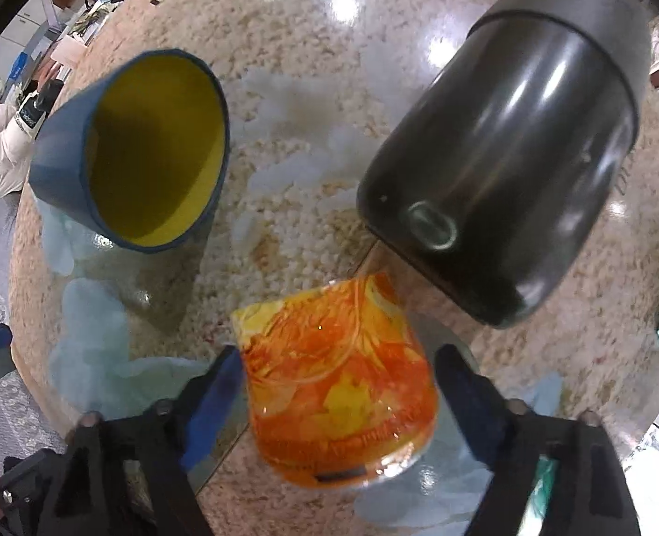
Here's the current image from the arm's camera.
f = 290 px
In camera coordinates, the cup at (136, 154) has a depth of 81 mm.
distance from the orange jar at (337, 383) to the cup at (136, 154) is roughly 101 mm
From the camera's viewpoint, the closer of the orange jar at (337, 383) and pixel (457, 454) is the orange jar at (337, 383).
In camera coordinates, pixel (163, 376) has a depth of 141 mm.
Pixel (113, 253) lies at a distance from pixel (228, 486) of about 169 mm.
